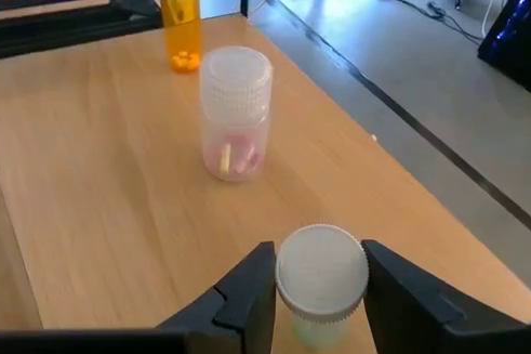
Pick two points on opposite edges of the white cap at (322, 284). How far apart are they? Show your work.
Actual size ≈ 2.5 cm
Edge pixels: (322, 225), (322, 322)
Apparent size = 322 − 225 = 97 px
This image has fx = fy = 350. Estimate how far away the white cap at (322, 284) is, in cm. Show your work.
Distance from the camera = focal length × actual size / apparent size = 350 × 2.5 / 97 = 9.0 cm
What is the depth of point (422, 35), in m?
2.425
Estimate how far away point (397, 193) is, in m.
0.202
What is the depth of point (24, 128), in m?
0.190
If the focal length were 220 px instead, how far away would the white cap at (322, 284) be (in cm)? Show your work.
Distance from the camera = focal length × actual size / apparent size = 220 × 2.5 / 97 = 5.7 cm
